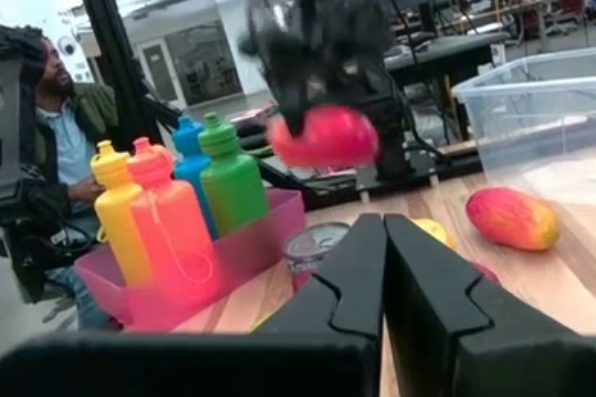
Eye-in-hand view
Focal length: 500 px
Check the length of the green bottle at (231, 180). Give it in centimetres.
14.4cm.
